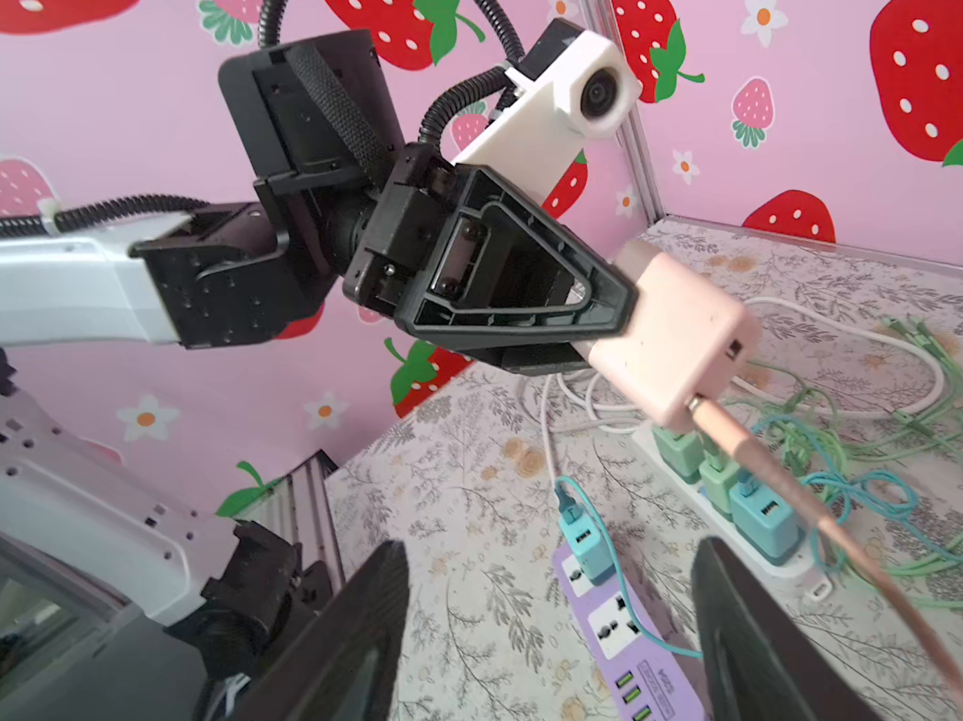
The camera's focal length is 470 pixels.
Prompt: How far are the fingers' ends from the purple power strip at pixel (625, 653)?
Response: 12.1 in

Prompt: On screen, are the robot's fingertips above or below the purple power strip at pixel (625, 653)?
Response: Above

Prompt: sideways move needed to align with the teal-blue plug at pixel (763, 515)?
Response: Right: 5.8 in

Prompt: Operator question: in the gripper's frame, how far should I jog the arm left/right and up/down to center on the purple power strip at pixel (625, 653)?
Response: Right: 2.0 in / down: 10.7 in

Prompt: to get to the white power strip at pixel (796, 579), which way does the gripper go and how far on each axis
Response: Right: 6.9 in / down: 8.9 in / forward: 6.1 in

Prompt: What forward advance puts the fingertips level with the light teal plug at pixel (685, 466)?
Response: 9.5 in

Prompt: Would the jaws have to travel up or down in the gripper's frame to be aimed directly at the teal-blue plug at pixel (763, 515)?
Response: Down

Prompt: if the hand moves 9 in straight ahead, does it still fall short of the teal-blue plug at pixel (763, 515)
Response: No

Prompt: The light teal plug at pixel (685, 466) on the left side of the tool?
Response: No

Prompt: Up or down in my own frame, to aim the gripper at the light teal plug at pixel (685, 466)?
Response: Down

